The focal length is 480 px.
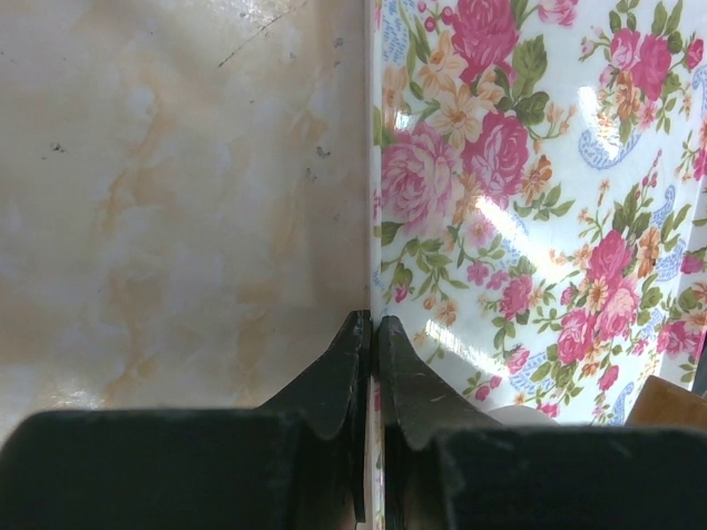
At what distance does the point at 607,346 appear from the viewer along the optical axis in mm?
228

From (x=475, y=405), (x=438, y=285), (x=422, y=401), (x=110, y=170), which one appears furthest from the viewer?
(x=475, y=405)

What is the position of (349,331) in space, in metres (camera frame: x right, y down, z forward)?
(-0.001, 0.017, 0.123)

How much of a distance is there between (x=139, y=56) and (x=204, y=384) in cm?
8.4

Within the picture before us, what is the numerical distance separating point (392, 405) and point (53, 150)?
0.284 feet

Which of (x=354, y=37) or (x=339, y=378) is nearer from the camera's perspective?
(x=339, y=378)

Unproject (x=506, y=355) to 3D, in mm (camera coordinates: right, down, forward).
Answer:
(62, 37, 193)

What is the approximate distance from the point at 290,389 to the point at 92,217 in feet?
0.20

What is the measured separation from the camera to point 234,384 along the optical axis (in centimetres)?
13.9

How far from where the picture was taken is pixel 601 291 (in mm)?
213

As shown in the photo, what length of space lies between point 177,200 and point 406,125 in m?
0.07

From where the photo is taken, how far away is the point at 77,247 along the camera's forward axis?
0.360 feet

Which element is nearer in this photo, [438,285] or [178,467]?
[178,467]

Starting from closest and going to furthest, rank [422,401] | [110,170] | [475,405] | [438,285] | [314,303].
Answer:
[422,401] < [110,170] < [314,303] < [438,285] < [475,405]

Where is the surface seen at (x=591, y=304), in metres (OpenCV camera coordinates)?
(0.108, 0.018, 0.212)

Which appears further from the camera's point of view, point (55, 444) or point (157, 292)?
point (157, 292)

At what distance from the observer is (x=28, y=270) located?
10.6 centimetres

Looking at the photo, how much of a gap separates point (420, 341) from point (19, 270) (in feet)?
0.39

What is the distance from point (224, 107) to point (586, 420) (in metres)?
0.22

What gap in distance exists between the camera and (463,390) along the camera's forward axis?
0.19 meters

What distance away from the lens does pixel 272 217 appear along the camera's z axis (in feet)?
0.43

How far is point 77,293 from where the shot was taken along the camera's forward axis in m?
0.11

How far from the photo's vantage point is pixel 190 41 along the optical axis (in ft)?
0.36
